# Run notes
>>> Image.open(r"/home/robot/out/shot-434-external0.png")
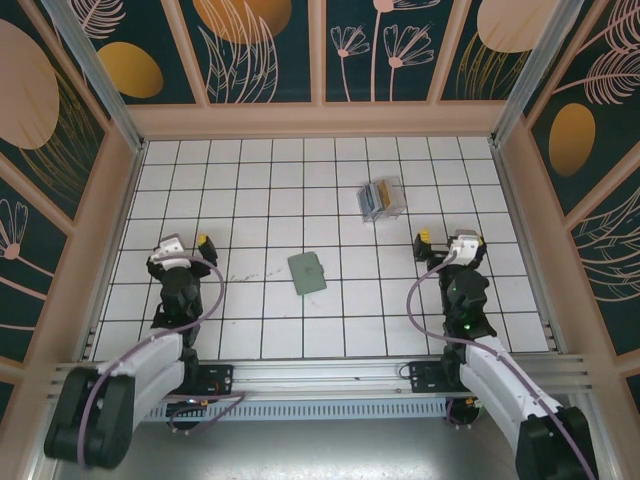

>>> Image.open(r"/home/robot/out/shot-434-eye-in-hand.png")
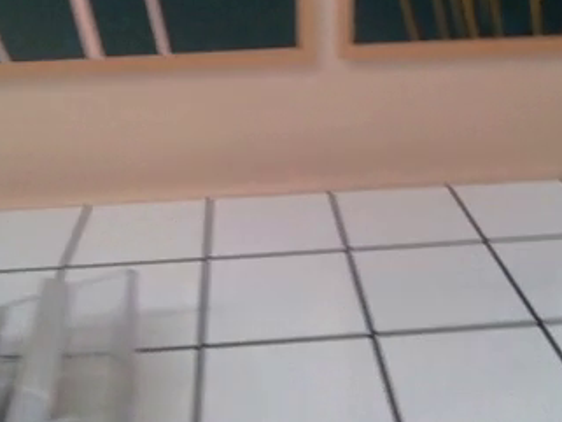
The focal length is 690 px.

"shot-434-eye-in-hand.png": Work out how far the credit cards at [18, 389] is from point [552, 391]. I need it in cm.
26.0 cm

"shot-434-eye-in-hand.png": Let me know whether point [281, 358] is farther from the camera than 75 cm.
No

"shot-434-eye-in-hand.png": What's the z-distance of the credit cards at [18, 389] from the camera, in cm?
27.1 cm

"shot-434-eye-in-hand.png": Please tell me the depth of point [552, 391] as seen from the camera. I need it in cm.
35.5 cm

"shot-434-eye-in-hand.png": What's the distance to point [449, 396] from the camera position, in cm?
35.5 cm

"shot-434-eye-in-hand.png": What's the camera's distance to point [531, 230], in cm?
50.8 cm

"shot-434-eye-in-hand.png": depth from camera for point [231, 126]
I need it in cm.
58.5 cm

